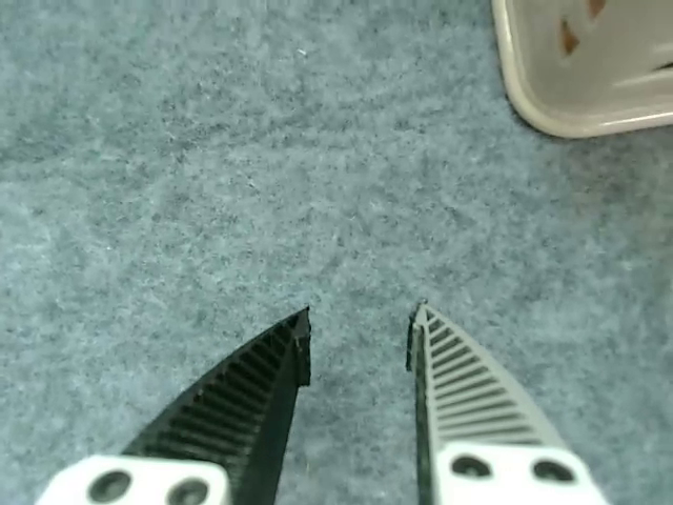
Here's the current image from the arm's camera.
Nearer to camera: the spot at (498, 459), or the spot at (664, 106)?
spot at (498, 459)
Distance of the spot at (579, 269) from the lens? Give it in centimetres. Leave out the unit.
12.2
Give me the range from the camera to the spot at (36, 310). Give it in centimetres. Leave out the unit.
14.2
